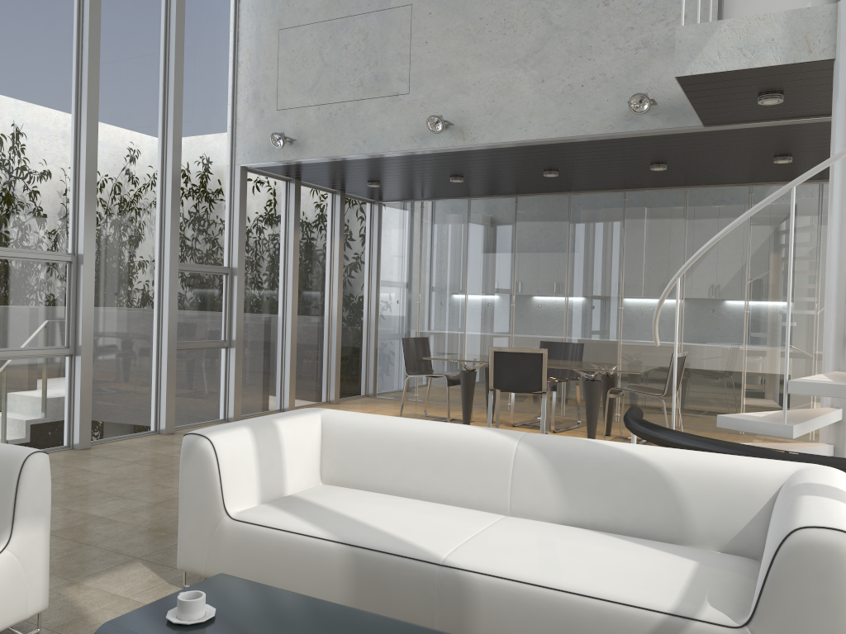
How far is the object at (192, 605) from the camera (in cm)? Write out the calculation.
Edge pixels: (191, 590), (191, 620)
True size ≈ 8.5 cm
Apparent size = 620 - 590 = 30 px
Focal length ≈ 730 px
Distance from the camera = focal length × true size / apparent size = 730 × 8.5 / 30 = 206.8 cm
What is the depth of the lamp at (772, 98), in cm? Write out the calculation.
Edge pixels: (757, 98), (784, 98)
True size ≈ 17.0 cm
Apparent size = 784 - 757 = 27 px
Distance from the camera = focal length × true size / apparent size = 730 × 17.0 / 27 = 459.6 cm
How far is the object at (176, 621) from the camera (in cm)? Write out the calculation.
Edge pixels: (165, 617), (215, 613)
True size ≈ 13.8 cm
Apparent size = √((215 - 165)² + (617 - 613)²) = 50 px
Distance from the camera = focal length × true size / apparent size = 730 × 13.8 / 50 = 201.5 cm
